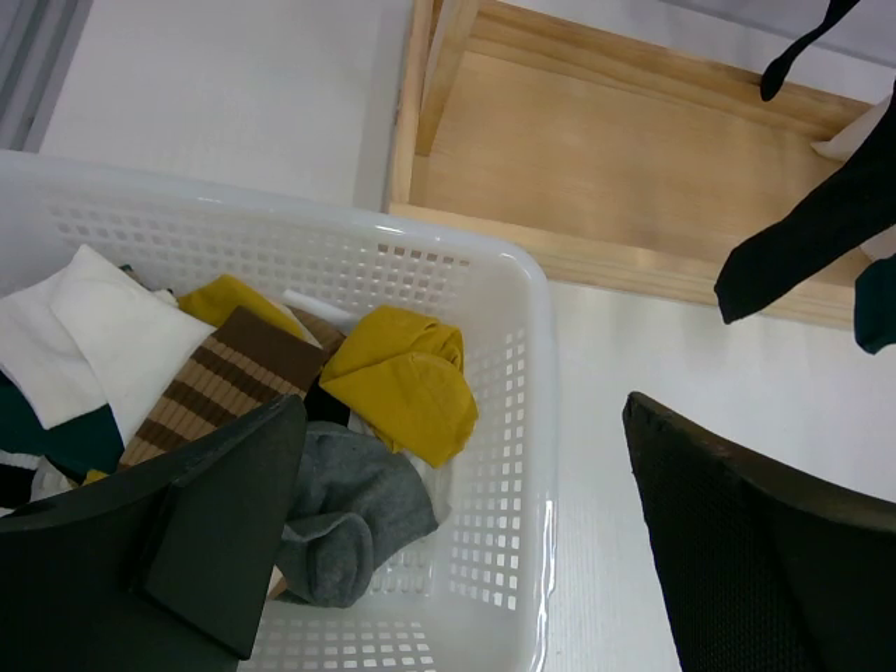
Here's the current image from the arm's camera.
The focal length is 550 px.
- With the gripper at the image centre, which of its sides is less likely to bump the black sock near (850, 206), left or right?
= left
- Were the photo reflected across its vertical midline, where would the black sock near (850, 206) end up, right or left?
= left
